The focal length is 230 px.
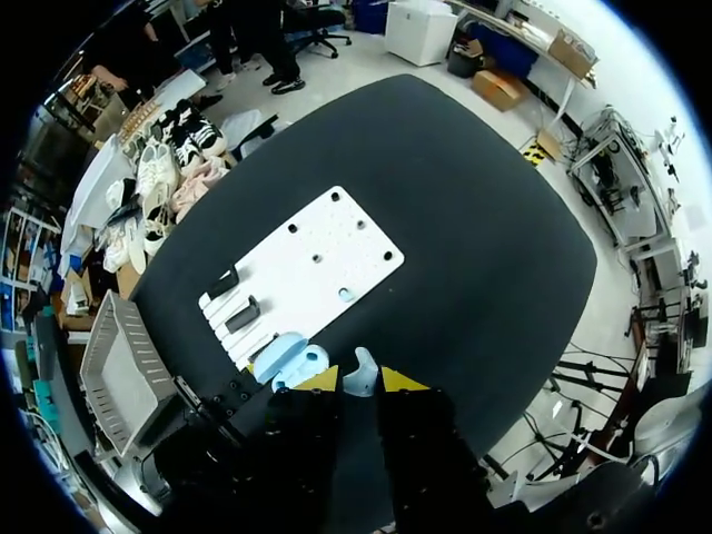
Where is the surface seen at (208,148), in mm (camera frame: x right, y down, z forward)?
(-527, -454, 594)

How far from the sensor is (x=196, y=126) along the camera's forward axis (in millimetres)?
566

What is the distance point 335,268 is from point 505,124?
6.353 ft

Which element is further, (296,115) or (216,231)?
(296,115)

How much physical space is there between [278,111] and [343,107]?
4.429 ft

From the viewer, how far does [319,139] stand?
374 millimetres

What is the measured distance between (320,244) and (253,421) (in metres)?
0.302

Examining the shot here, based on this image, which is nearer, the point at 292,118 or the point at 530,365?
the point at 530,365

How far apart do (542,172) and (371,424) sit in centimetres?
189.1

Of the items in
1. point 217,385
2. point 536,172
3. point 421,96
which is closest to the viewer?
point 217,385

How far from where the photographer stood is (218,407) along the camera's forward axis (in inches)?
5.54

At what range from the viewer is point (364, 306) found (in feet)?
1.075

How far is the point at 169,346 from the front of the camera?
31.2 centimetres

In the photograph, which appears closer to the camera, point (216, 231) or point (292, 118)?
point (216, 231)

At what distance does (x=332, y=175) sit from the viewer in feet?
1.182

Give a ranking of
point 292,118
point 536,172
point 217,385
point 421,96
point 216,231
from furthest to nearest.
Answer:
point 292,118, point 421,96, point 536,172, point 216,231, point 217,385

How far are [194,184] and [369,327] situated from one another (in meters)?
0.666

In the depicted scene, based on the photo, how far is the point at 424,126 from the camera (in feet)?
1.257

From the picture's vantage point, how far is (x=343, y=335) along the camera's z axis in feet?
1.053

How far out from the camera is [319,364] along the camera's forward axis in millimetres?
157

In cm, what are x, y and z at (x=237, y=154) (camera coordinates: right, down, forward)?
(-65.7, -66.8, 99.6)

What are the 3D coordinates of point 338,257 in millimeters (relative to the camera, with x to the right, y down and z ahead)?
(-31, -31, 330)

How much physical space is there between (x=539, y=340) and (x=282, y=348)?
1.367 ft
